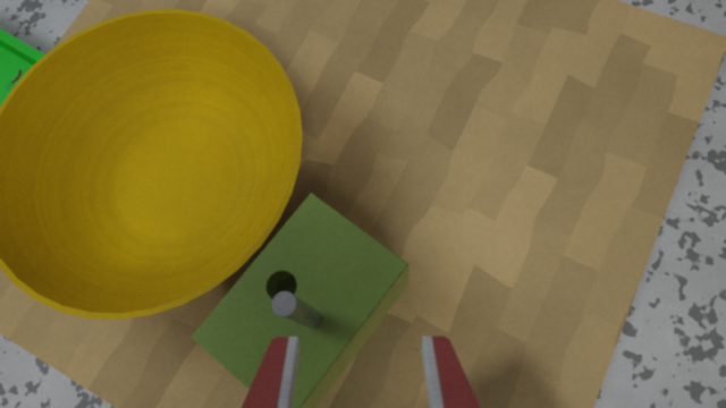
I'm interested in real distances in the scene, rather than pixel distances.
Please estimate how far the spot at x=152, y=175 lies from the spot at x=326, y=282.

About 156 mm

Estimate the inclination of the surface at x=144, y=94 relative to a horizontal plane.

About 39 deg

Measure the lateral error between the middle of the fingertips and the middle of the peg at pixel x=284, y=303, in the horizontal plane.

About 35 mm

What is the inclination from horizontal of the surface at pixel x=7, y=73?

About 0 deg

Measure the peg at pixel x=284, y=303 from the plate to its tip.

About 60 mm

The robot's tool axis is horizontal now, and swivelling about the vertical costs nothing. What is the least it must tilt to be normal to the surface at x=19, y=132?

About 29 deg

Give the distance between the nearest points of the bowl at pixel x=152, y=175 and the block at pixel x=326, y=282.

About 5 mm

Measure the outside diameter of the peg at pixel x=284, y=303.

About 9 mm

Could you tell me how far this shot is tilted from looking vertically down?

About 19 deg

